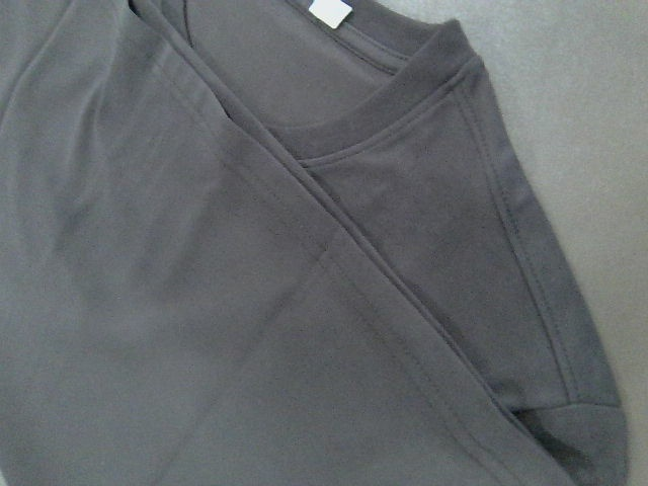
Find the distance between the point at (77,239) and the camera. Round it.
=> About 30 cm from the camera.
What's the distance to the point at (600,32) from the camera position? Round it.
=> About 17 cm from the camera.
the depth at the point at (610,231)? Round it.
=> The camera is 16 cm from the point at (610,231).
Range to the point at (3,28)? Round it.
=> About 34 cm.
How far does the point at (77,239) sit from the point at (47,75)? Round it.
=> Best guess: 12 cm.
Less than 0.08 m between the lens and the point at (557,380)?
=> No.
